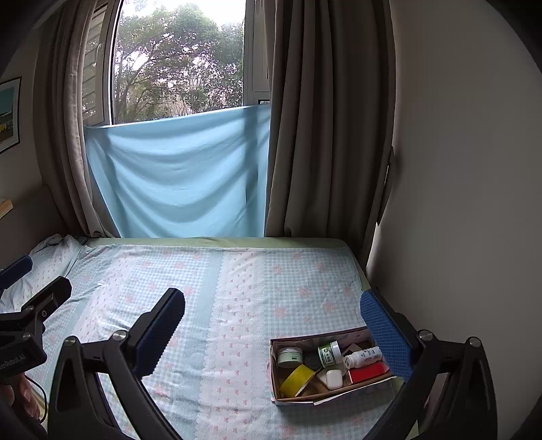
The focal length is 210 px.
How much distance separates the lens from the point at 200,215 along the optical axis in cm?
119.9

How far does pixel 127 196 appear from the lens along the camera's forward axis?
1.11 meters

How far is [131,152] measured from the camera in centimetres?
96.1

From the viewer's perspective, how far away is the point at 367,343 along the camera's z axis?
0.53 meters

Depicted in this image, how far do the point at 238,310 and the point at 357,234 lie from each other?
691mm

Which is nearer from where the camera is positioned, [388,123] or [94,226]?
[388,123]

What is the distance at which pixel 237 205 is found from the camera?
1186mm

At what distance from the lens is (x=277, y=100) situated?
72.0 cm

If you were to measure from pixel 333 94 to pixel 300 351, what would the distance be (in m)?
0.93

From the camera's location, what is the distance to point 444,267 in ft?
1.62

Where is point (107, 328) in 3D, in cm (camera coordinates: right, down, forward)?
(-60.5, 36.1, 52.8)

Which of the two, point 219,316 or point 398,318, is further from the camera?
point 219,316

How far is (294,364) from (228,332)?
0.24 m

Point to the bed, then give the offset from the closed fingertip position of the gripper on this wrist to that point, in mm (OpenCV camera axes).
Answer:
(217,291), offset (-203, 188, 612)

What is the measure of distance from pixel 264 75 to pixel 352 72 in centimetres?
42.8

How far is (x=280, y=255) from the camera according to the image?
2.977 feet

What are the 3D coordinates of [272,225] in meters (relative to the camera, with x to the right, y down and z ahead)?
(0.006, -0.031, 1.048)

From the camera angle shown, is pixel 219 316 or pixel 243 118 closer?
pixel 219 316
